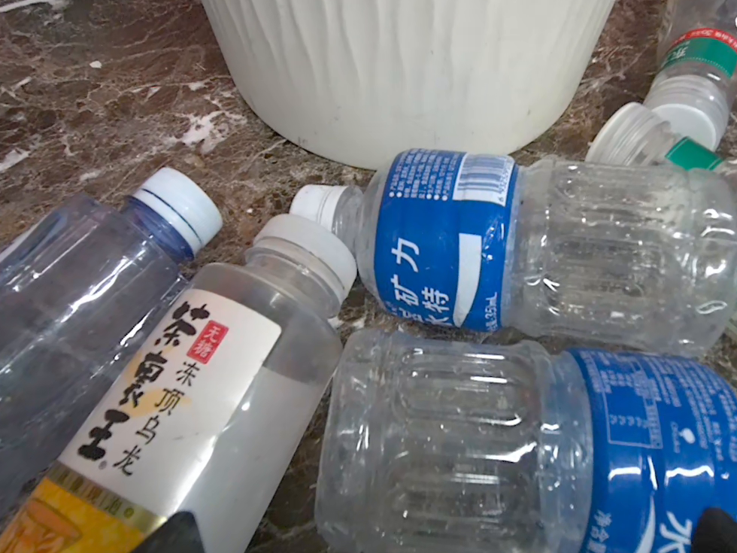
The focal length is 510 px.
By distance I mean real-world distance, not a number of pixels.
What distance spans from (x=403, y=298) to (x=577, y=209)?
0.068 meters

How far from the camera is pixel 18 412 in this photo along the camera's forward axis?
17.5 centimetres

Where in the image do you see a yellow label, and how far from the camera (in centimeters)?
(140, 405), 15.1 centimeters

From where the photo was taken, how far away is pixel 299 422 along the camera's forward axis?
0.171 meters

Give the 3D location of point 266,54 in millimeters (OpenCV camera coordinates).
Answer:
(-43, -90, 224)

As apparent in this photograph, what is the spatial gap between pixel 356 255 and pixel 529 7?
0.111m

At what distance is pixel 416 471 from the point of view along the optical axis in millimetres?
138

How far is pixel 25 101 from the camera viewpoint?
0.298 meters

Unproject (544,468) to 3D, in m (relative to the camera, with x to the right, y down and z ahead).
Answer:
(0.047, 0.048, 0.132)

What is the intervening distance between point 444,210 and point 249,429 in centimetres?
8.6

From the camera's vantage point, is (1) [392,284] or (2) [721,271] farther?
(1) [392,284]

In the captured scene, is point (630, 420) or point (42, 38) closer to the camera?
point (630, 420)

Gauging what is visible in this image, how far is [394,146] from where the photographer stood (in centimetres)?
24.3

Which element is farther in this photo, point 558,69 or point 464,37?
point 558,69

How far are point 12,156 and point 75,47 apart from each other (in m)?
0.081

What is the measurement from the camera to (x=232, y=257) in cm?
24.2

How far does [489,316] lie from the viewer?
0.175 metres

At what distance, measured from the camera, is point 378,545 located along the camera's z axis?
0.471 feet
